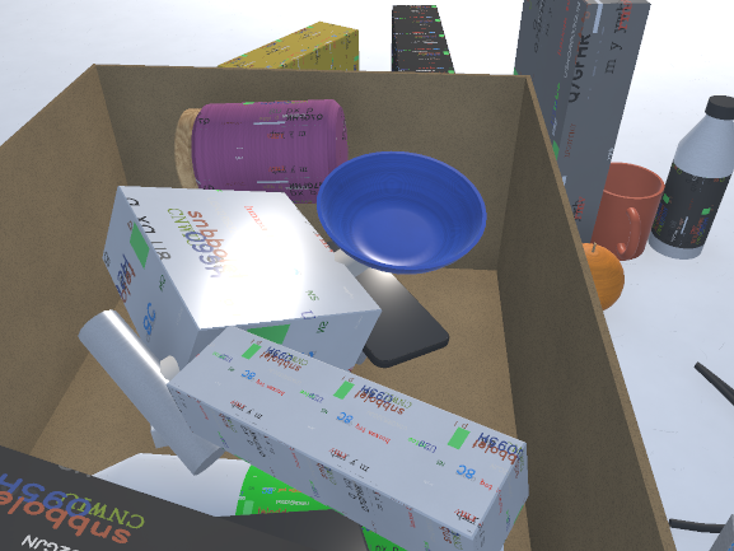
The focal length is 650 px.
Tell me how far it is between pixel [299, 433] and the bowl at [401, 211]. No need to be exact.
around 10 in
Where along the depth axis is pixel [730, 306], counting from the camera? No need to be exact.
around 26 in
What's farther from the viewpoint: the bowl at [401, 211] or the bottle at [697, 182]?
the bottle
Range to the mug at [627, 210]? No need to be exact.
around 27 in
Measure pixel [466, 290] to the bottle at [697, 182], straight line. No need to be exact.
around 10 in
